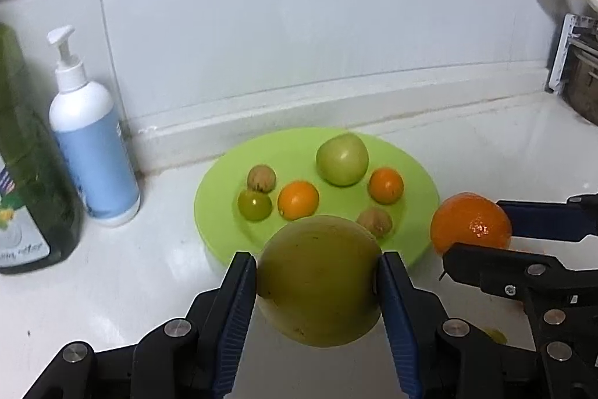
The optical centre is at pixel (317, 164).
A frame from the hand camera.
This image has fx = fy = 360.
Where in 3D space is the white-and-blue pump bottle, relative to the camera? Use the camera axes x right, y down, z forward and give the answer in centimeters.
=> [-17.7, -2.3, 24.6]
